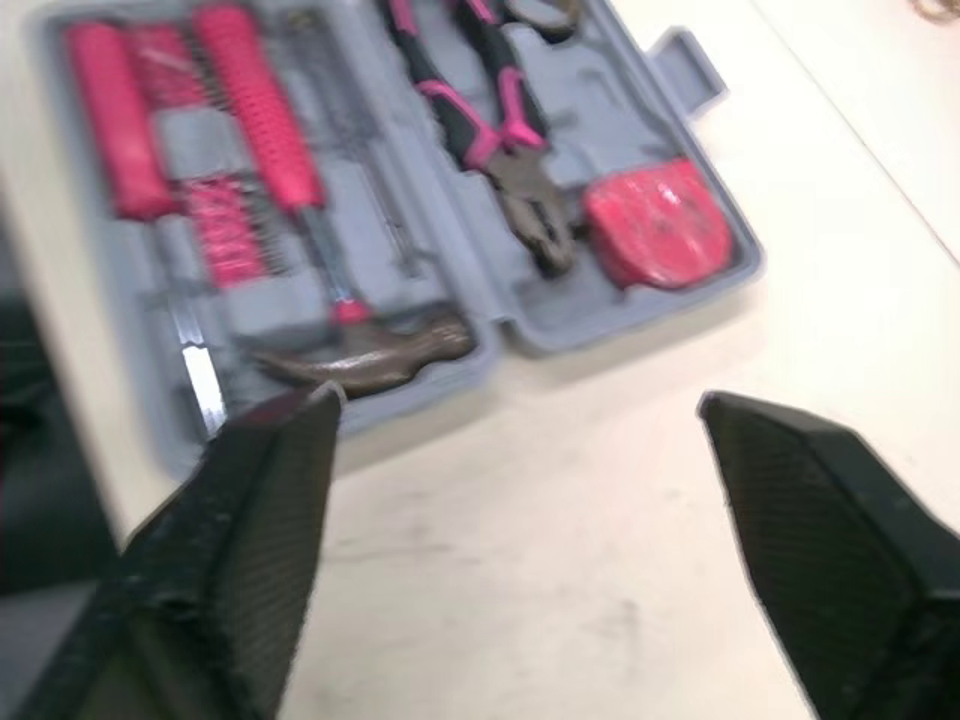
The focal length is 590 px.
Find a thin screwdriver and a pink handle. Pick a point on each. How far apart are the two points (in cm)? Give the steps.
Thin screwdriver: at (318, 51), depth ≈ 24.7 cm
Pink handle: at (225, 26), depth ≈ 23.5 cm
Offset in the image plane ≈ 3.5 cm
Depth offset = 24.7 - 23.5 = 1.2 cm
Distance = √(offset in the image plane² + depth offset²) = √(3.5² + 1.2²) = 3.7 cm
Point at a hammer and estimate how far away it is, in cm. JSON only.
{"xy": [381, 360], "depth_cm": 20.1}
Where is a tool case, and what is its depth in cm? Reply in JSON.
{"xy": [618, 104], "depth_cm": 27.8}
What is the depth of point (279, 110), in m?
0.23
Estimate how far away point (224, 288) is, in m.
0.20
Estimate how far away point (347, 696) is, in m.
0.18
